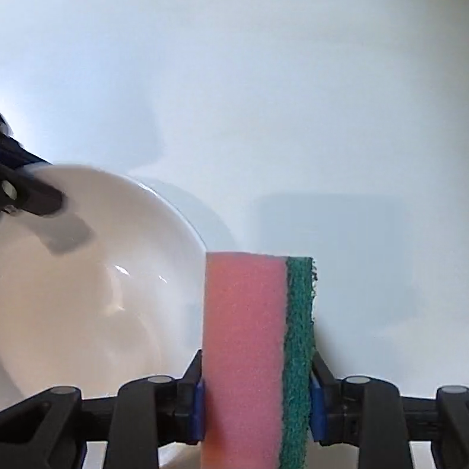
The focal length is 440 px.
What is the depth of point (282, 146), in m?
0.32
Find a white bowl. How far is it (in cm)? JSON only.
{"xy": [88, 297], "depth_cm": 25.9}
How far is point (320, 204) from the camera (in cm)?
31.4
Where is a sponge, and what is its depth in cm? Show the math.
Pixel: (259, 326)
Endpoints: (202, 364), (310, 368)
Apparent size = sqrt((310 - 202)^2 + (368 - 364)^2) = 108 px
Physical size ≈ 2.9 cm
Depth = focal length * physical size / apparent size = 440 * 2.9 / 108 = 11.8 cm
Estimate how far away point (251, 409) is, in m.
0.11
